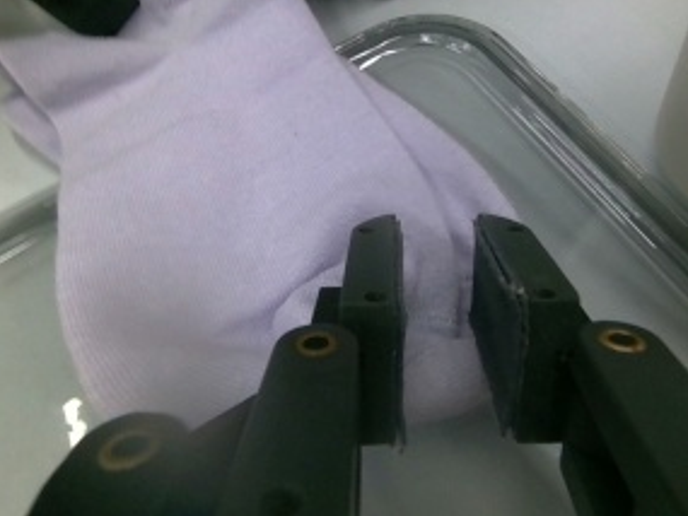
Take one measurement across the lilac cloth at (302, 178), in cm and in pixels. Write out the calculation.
Real size ~ 8.6 cm
Endpoints: (58, 245), (447, 139)
Apparent size = sqrt((447 - 58)**2 + (245 - 139)**2) = 403 px
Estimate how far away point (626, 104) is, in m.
0.14
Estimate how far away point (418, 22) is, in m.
0.16
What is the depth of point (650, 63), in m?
0.15
